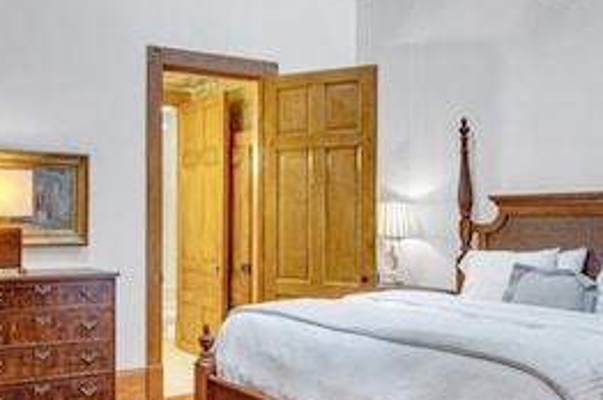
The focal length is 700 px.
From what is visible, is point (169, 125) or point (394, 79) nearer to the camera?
point (394, 79)

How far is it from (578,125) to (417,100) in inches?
47.4

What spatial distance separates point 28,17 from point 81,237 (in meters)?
1.40

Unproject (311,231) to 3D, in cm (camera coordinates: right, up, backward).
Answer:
(4, -22, -506)

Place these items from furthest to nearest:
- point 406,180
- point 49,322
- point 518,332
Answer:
1. point 406,180
2. point 49,322
3. point 518,332

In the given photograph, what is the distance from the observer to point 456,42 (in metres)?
5.18

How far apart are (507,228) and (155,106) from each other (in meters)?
2.40

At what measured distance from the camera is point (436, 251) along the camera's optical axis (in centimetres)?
522

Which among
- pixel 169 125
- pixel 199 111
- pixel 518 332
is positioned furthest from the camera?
pixel 169 125

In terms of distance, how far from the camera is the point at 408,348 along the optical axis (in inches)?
109

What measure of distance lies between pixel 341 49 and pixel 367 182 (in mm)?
1390

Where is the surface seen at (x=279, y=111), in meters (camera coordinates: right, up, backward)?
(-0.19, 0.64, -5.24)

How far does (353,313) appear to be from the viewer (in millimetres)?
3405

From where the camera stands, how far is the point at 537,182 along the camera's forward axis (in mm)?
4728

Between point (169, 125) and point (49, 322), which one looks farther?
point (169, 125)

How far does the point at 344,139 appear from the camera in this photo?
494 cm

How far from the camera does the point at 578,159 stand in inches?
179

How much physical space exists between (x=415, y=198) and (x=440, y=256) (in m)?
0.47

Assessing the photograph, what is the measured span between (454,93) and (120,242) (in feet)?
8.30

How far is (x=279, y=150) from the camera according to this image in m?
5.27

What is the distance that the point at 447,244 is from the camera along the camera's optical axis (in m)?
5.18

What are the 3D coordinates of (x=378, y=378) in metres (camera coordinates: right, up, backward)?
(0.27, -0.68, -2.76)

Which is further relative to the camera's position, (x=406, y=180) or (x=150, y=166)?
(x=406, y=180)
